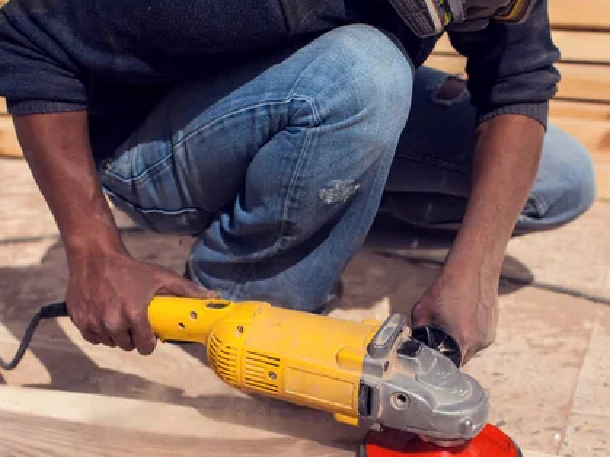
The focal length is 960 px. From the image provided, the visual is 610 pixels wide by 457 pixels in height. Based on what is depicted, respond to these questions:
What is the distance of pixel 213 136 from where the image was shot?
2.03 m

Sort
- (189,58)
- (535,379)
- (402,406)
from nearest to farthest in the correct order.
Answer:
(402,406)
(189,58)
(535,379)

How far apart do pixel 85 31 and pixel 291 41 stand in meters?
0.43

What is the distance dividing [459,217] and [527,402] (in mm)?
607

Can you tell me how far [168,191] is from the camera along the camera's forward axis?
2.16 metres

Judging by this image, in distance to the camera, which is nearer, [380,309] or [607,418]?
[607,418]

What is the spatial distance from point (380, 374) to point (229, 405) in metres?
0.68

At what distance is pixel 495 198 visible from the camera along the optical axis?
207 cm

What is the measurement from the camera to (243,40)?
5.89 feet

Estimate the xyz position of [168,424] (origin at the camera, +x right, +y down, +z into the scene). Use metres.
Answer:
(-0.26, 0.38, 1.85)

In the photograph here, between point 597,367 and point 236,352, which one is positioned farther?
point 597,367

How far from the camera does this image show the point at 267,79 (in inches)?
77.6

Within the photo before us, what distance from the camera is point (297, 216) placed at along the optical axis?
2.06 m

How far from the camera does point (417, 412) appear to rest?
5.11 feet

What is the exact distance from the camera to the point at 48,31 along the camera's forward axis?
5.78 ft

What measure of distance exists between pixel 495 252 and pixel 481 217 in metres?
0.08

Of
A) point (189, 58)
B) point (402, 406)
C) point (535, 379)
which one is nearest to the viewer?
point (402, 406)

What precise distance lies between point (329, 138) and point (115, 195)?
0.60m

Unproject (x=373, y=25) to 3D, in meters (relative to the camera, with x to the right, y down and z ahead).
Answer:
(0.14, -0.42, 2.02)

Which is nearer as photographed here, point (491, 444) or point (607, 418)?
point (491, 444)

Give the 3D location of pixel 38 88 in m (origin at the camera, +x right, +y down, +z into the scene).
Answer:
(-0.49, -0.26, 1.79)

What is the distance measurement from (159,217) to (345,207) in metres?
0.44

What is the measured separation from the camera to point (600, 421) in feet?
6.97
